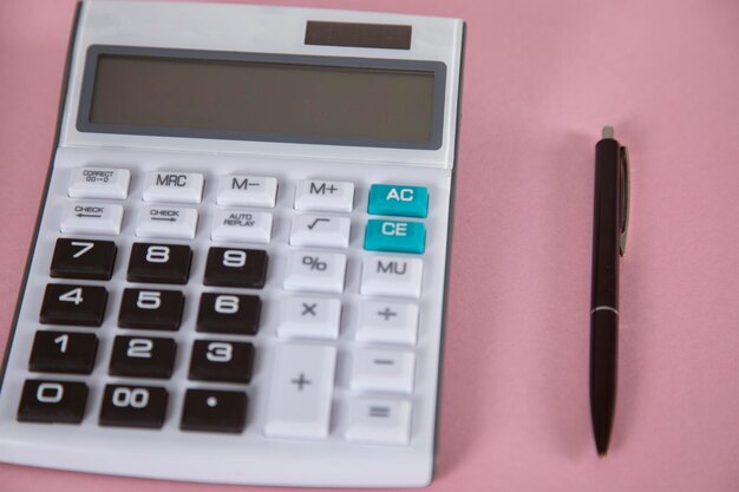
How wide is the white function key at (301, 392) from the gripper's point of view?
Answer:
22 mm.
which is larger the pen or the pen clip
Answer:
The pen.
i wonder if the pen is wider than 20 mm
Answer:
No.
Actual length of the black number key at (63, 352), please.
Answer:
23 mm.
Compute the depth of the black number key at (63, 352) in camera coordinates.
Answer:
467 mm.
